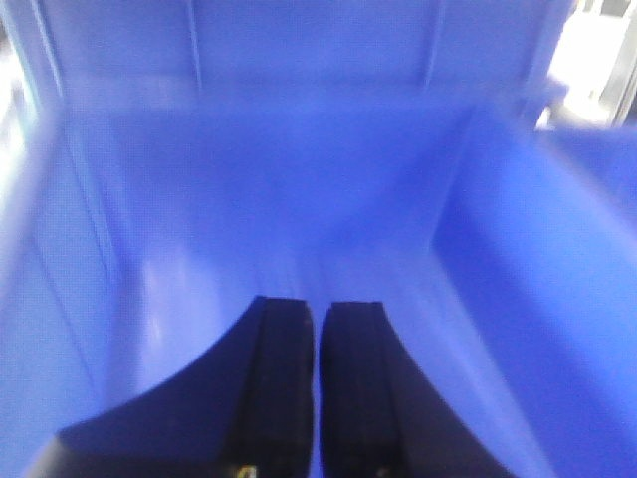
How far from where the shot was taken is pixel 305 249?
463mm

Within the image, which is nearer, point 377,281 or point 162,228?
point 162,228

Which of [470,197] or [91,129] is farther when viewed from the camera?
[470,197]

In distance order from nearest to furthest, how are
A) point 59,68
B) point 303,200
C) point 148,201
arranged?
1. point 59,68
2. point 148,201
3. point 303,200

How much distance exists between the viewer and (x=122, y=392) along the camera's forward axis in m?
0.356

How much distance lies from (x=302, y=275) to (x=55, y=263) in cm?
22.5

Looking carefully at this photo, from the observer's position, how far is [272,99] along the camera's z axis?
1.255 ft

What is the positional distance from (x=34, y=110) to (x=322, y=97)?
8.38 inches

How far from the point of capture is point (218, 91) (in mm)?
375

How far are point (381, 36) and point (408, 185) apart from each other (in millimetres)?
133

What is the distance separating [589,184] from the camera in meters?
0.302

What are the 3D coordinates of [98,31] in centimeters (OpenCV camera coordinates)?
(-14.1, -12.5, 33.7)

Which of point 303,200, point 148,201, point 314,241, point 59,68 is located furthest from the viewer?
point 314,241

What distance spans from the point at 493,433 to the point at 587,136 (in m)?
0.303

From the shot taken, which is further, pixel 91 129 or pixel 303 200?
pixel 303 200

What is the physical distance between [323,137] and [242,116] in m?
0.069

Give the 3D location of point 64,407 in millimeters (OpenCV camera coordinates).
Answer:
(-138, 110, 281)

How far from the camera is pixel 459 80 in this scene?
1.349 feet

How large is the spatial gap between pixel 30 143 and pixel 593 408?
0.382m

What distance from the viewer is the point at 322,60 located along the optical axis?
37.7 centimetres

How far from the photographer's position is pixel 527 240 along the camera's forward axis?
1.121 ft

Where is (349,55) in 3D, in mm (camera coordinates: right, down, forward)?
(34, -123, 379)

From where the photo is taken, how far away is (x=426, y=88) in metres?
0.409
